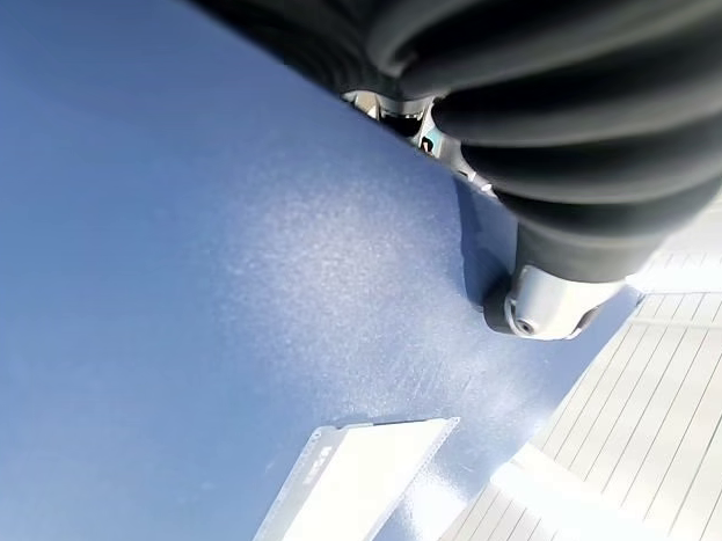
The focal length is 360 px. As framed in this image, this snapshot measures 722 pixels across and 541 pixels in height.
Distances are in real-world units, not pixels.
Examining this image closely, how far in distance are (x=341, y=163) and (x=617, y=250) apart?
59 millimetres

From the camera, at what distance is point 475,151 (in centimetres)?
7.6

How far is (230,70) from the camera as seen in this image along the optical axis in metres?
0.065

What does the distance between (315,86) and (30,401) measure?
84 mm

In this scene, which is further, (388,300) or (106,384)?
(388,300)

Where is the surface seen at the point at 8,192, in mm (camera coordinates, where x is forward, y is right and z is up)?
(58, -55, 12)

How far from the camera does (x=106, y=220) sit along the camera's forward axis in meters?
0.066

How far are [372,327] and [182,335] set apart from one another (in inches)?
2.02

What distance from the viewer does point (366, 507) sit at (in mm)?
159

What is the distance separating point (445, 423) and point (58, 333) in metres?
0.140

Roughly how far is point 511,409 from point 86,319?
176mm

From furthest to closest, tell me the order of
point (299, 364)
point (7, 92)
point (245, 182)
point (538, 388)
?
point (538, 388)
point (299, 364)
point (245, 182)
point (7, 92)

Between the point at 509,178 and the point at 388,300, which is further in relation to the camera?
the point at 388,300

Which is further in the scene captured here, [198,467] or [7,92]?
[198,467]

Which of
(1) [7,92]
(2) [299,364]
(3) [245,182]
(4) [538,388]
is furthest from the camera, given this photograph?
(4) [538,388]

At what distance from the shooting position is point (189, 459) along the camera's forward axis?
0.100 m

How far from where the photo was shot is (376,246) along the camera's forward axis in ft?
0.316

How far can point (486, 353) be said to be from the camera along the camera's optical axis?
0.469ft

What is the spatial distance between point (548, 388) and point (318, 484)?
12.4 cm

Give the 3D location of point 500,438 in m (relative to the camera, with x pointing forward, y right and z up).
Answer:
(0.186, 0.073, -0.089)

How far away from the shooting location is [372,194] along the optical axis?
0.089m

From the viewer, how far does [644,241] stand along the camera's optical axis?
0.064 metres

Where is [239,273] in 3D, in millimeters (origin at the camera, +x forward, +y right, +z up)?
(82, -27, -1)
